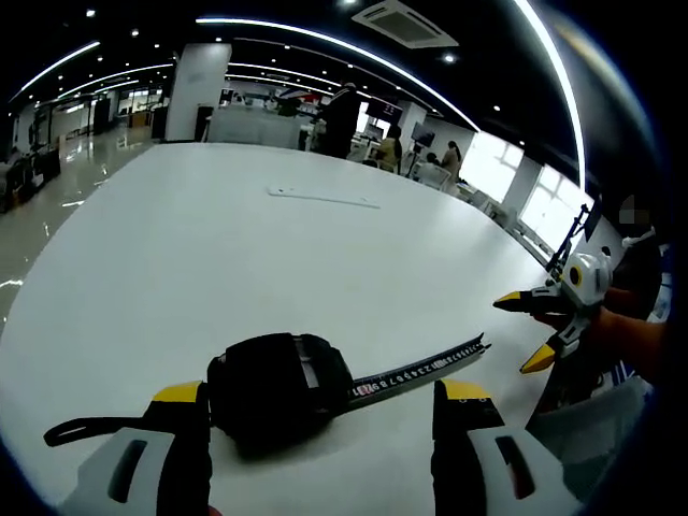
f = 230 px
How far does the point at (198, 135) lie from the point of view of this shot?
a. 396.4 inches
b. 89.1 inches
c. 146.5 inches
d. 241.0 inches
c
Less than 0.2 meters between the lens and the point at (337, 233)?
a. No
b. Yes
a
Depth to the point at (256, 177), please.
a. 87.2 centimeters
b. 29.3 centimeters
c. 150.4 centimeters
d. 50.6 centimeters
d
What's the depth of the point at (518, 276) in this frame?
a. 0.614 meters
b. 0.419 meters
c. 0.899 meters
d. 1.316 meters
a
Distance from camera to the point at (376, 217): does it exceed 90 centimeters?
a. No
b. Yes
a
